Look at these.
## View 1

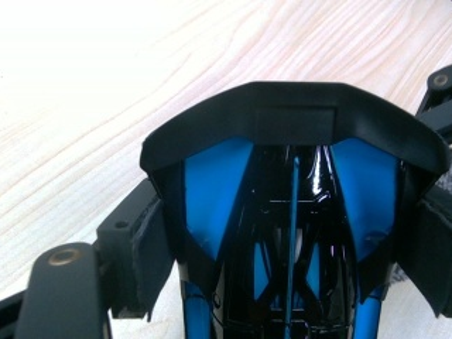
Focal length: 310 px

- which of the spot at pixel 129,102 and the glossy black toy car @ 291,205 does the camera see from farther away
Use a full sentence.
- Of the two, the spot at pixel 129,102 and the glossy black toy car @ 291,205, the farther is the spot at pixel 129,102.
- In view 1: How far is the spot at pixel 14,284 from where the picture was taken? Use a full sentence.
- The photo places the spot at pixel 14,284 at a depth of 0.190 meters.
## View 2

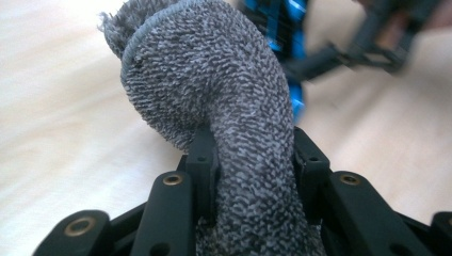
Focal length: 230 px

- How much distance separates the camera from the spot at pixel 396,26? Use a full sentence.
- The spot at pixel 396,26 sits 0.132 meters from the camera.
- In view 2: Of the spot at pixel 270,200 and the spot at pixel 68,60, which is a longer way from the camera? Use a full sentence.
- Of the spot at pixel 270,200 and the spot at pixel 68,60, the one with the larger depth is the spot at pixel 68,60.
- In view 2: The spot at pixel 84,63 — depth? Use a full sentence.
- From the lens, the spot at pixel 84,63 is about 0.179 meters away.
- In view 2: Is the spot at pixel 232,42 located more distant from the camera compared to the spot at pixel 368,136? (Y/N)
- N
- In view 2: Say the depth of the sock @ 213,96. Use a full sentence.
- The sock @ 213,96 sits 0.077 meters from the camera.
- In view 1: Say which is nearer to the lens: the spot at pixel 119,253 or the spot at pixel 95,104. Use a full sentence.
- Looking at the spot at pixel 119,253 and the spot at pixel 95,104, the camera sits closer to the spot at pixel 119,253.
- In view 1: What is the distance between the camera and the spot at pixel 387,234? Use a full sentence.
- The photo places the spot at pixel 387,234 at a depth of 0.070 meters.
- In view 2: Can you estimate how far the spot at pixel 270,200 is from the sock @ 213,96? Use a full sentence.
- A straight line from the sock @ 213,96 to the spot at pixel 270,200 would be 0.037 meters long.
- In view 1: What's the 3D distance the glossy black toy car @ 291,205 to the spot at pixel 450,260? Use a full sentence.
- The 3D distance between the glossy black toy car @ 291,205 and the spot at pixel 450,260 comes to 0.035 meters.
